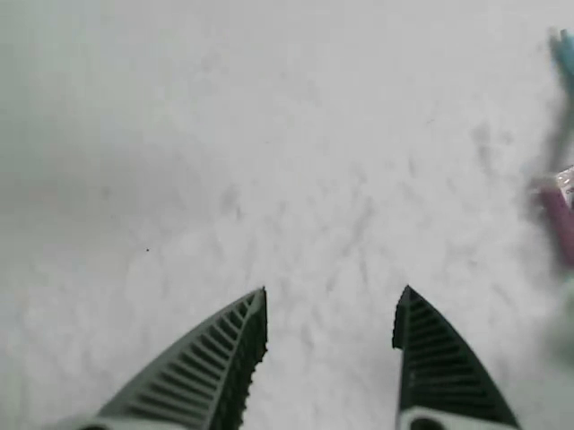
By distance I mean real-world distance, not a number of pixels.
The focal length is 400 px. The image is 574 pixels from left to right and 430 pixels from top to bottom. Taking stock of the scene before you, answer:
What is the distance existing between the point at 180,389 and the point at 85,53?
0.192m

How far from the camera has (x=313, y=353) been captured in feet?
0.756

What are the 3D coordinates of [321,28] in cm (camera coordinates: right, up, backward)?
(1.8, 10.0, -21.5)

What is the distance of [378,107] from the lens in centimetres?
22.0

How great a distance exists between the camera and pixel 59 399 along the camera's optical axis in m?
0.226

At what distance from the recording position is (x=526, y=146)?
22.6 centimetres

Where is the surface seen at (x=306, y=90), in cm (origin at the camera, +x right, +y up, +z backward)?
(1.0, 6.8, -21.8)

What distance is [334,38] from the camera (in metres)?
0.216

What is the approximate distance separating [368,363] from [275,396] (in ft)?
0.184

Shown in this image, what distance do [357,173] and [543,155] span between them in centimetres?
10.4

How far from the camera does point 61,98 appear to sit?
21.2cm

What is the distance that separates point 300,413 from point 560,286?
0.546ft

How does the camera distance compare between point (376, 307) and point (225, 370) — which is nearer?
point (225, 370)

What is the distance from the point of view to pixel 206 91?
0.707 ft

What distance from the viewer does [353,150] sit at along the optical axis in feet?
0.727

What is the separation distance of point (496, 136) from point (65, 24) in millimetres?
237

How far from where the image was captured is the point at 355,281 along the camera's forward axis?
0.228m

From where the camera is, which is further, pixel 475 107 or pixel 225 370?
pixel 475 107

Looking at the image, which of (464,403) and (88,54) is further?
(88,54)

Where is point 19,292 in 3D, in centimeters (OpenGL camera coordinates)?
(-14.5, -4.1, -22.0)

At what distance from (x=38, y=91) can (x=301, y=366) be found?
0.205 m
